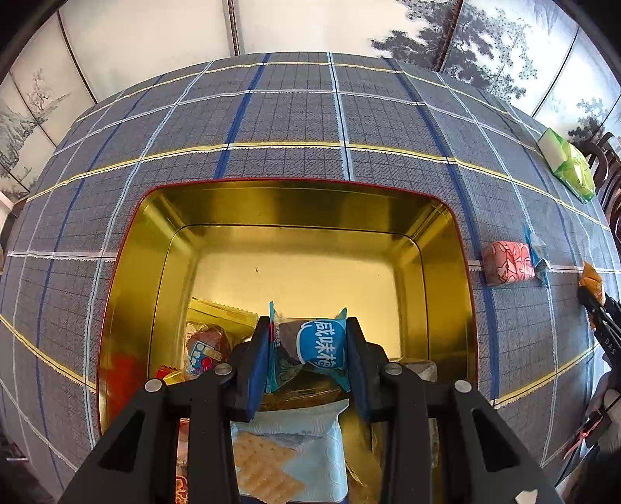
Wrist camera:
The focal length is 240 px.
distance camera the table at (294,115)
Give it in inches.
roughly 8.1 in
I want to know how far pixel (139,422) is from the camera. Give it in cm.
roughly 4.6 cm
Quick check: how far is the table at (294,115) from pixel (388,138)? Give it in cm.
roughly 9.5 cm
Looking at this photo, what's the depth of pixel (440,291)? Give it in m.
roughly 0.120 m
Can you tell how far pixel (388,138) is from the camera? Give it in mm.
roughly 197 mm
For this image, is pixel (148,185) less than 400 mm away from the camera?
yep
